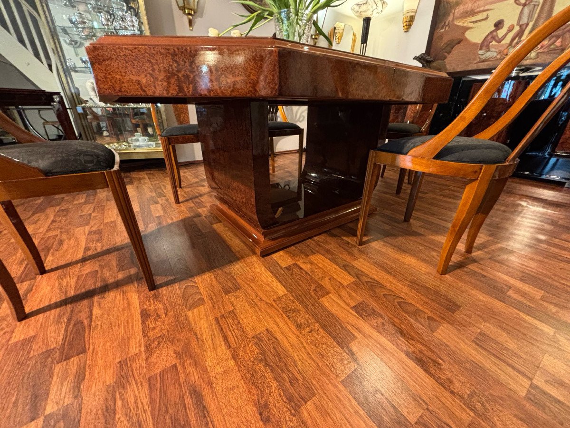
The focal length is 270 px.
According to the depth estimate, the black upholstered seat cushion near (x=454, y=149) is 109 cm from the camera.
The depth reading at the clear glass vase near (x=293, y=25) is 130 cm.
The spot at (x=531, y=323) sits 103 cm from the camera.
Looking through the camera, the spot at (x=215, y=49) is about 77 cm away.
